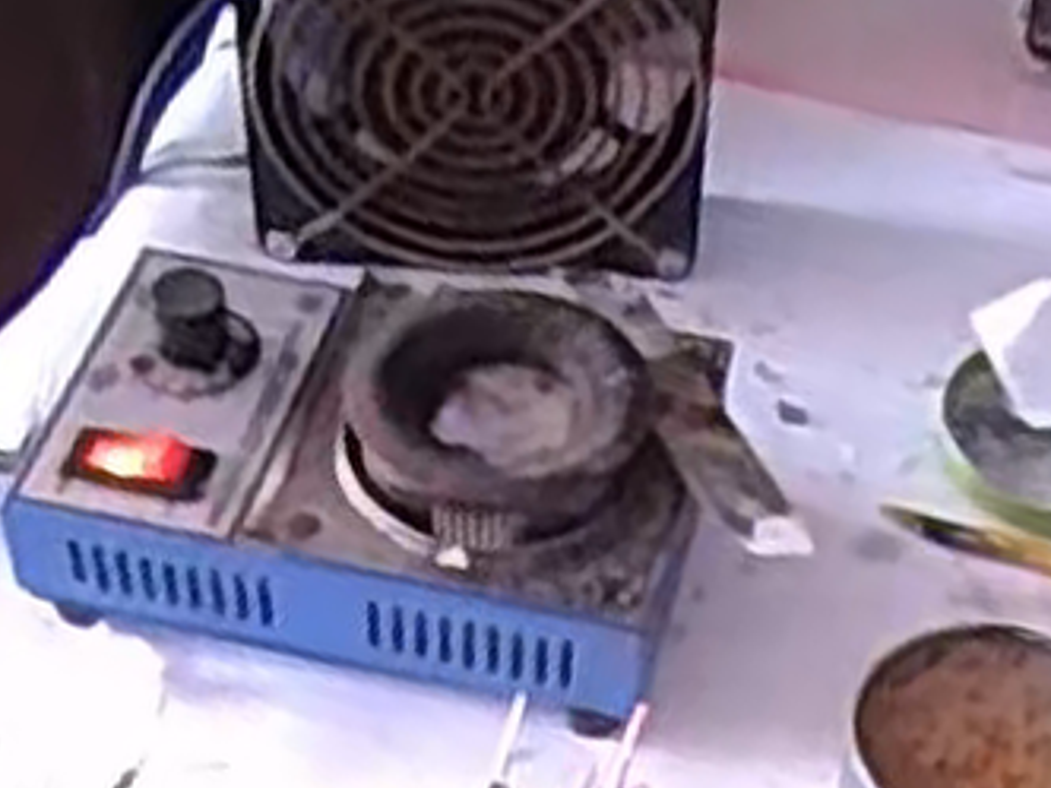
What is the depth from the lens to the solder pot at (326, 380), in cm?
57.0
